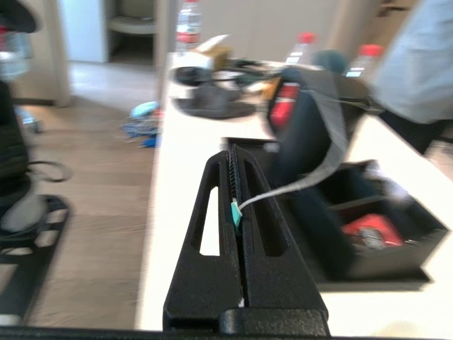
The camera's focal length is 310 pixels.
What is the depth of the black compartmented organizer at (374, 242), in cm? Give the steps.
Real size ≈ 18.7 cm
Opposite edges: (339, 169), (397, 289)
Apparent size = √((397 − 339)² + (289 − 169)²) = 133 px
Distance from the camera = focal length × real size ÷ apparent size = 310 × 18.7 ÷ 133 = 43.6 cm
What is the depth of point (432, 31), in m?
0.95
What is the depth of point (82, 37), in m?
3.45
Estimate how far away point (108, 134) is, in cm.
232.7
